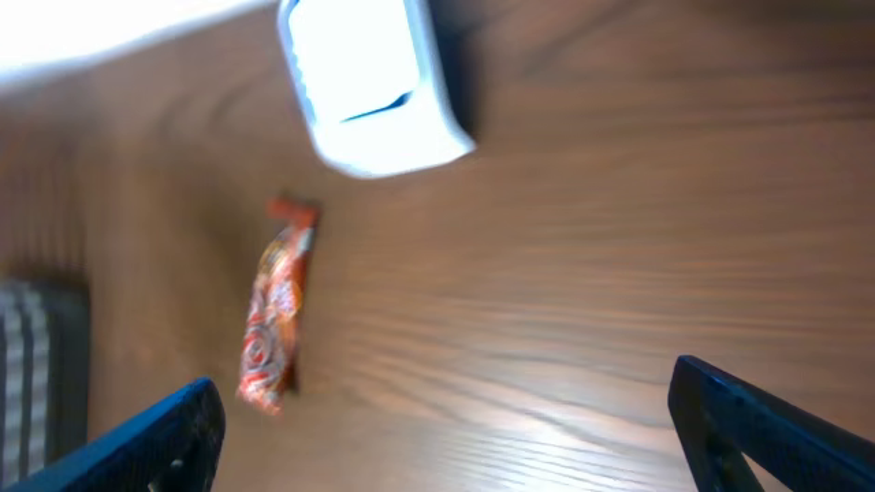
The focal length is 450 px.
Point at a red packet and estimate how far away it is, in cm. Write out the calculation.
Position in the image: (278, 289)
Opposite edges: (260, 408), (292, 201)
Apparent span = √((292 − 260)² + (408 − 201)²) = 209 px
Actual span ≈ 17.6 cm
Depth = focal length × actual span / apparent span = 450 × 17.6 / 209 = 37.9 cm
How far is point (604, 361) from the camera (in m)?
0.272
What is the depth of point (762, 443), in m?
0.069
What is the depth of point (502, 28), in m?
0.299
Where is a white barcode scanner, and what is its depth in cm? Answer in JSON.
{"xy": [360, 47], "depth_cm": 25.7}
